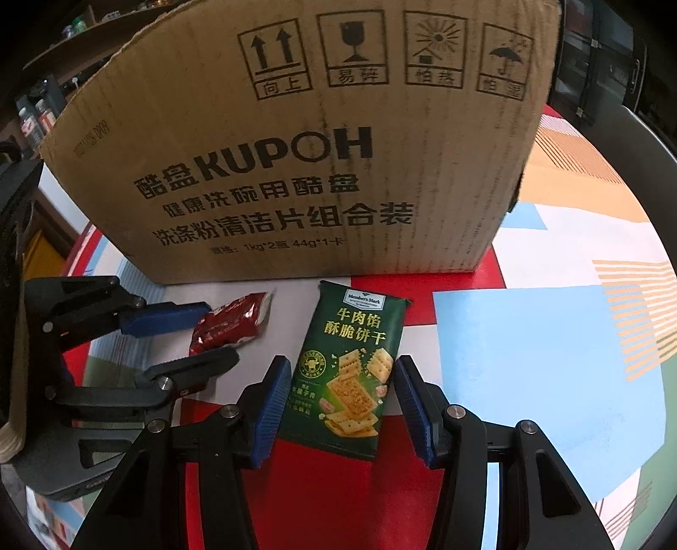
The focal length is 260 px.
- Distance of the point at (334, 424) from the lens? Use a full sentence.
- The point at (334, 424) appears at a camera distance of 10.9 cm.
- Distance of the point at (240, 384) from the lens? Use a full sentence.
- The point at (240, 384) appears at a camera distance of 13.2 cm.
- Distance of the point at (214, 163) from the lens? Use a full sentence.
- The point at (214, 163) appears at a camera distance of 7.9 cm.
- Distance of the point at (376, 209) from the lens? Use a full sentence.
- The point at (376, 209) appears at a camera distance of 10.1 cm.
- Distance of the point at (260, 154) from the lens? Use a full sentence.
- The point at (260, 154) appears at a camera distance of 7.7 cm.
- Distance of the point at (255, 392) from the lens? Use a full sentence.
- The point at (255, 392) appears at a camera distance of 8.8 cm.
